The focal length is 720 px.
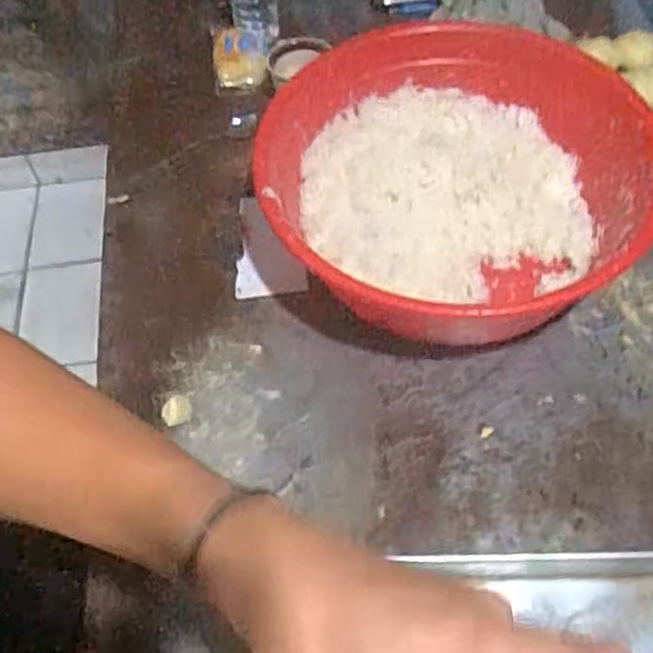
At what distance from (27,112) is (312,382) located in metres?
1.529

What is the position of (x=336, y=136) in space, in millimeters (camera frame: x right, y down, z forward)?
(12, -229, 872)

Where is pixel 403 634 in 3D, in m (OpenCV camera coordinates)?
(0.027, 0.106, 0.244)

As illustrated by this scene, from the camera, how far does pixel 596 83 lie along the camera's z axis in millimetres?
854

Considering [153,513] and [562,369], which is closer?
[153,513]

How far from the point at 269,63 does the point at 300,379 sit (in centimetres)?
51.4

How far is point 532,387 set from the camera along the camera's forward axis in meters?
0.757

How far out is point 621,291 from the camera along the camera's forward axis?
817mm

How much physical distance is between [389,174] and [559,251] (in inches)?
8.73

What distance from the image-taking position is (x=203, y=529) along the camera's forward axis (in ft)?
0.945

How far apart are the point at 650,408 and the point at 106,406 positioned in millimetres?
600

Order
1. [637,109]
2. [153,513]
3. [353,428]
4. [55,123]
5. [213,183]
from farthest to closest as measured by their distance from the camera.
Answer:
[55,123] → [213,183] → [637,109] → [353,428] → [153,513]

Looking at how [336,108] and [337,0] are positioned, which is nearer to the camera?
[336,108]

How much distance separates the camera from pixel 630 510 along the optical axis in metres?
0.674

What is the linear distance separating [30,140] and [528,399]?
1712 millimetres

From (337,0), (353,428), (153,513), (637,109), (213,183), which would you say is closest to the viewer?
(153,513)

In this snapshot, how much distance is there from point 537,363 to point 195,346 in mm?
377

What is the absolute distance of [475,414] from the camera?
29.16 inches

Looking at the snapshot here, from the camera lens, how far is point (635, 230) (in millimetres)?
712

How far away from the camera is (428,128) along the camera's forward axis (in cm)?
86.4

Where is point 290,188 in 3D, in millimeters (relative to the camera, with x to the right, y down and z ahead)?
(-40, -157, 825)

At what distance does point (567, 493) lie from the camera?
687 millimetres

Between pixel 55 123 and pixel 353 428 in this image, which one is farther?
pixel 55 123
